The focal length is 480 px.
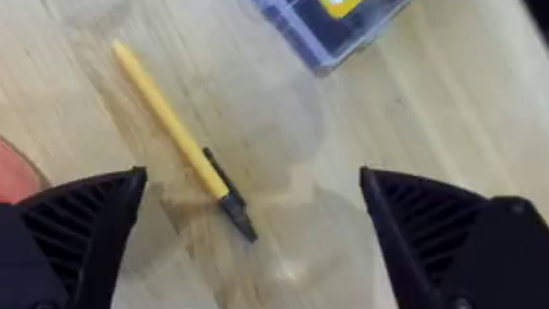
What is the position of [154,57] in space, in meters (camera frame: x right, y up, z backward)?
(-0.075, 0.061, -0.293)

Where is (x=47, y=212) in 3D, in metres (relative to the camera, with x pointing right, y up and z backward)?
(-0.080, -0.020, -0.167)

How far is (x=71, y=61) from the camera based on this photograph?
27.9cm

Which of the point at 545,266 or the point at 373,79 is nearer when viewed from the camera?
the point at 545,266

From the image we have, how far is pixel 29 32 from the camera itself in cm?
27.3

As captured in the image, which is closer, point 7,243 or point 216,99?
point 7,243

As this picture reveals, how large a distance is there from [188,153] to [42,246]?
0.461 ft

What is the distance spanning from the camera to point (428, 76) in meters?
0.349

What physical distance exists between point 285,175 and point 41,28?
174mm

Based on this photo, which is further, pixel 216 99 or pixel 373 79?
pixel 373 79

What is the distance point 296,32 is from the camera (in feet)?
0.968

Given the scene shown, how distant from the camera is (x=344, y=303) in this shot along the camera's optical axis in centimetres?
31.8

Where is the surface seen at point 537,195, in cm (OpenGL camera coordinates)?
(19.4, -3.0, -36.8)

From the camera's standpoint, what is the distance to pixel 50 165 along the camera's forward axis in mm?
271

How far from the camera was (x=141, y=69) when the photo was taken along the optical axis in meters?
0.283

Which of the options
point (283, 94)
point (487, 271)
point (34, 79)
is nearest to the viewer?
point (487, 271)

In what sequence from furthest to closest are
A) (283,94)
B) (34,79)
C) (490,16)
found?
(490,16)
(283,94)
(34,79)

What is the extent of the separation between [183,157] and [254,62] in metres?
0.077

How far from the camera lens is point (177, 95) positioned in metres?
0.296

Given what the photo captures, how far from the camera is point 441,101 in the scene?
13.79 inches

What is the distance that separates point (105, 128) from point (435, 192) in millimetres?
193

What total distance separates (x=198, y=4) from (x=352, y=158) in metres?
0.143

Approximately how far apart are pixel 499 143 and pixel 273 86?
0.176 metres
